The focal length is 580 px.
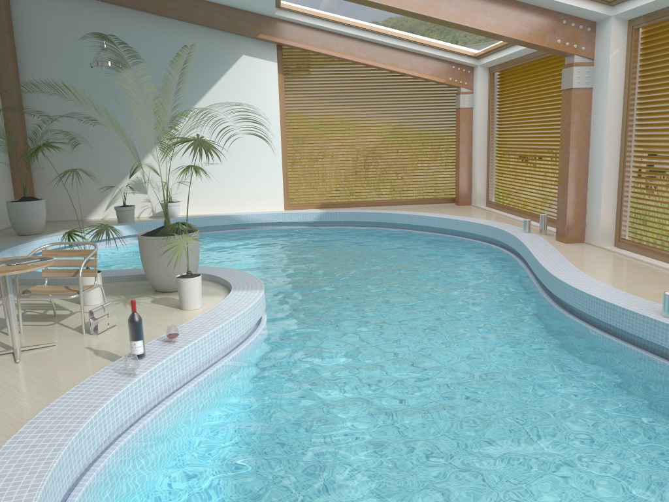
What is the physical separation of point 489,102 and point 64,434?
37.4 feet

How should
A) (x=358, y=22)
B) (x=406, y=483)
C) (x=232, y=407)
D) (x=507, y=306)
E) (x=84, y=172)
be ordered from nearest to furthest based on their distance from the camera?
(x=406, y=483) → (x=232, y=407) → (x=84, y=172) → (x=507, y=306) → (x=358, y=22)

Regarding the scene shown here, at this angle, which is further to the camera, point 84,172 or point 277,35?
point 277,35

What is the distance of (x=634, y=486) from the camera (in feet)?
10.1

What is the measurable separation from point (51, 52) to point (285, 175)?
5505 mm

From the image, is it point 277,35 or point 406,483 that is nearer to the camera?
point 406,483

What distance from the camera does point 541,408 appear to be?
4.00 meters

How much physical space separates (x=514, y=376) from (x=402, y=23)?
16720 mm

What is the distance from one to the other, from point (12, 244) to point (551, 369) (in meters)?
8.50

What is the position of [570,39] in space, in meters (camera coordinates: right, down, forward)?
(3.22, -2.89, 7.91)

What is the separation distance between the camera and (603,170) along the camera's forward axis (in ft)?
25.9

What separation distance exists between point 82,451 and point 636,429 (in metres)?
3.35

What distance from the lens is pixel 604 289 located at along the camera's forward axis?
5.68m

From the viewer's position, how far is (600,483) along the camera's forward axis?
3.12m

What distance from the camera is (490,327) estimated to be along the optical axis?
5.68 m

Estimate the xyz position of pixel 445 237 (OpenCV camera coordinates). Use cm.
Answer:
(207, -25, 1075)

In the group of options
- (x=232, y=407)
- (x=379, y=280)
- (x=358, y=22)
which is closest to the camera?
(x=232, y=407)

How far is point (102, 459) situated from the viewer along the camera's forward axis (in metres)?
3.50

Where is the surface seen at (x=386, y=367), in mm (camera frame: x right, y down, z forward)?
(430, 959, 4792)

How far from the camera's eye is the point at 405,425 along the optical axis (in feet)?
12.5

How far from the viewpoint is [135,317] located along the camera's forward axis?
416cm

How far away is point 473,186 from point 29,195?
382 inches
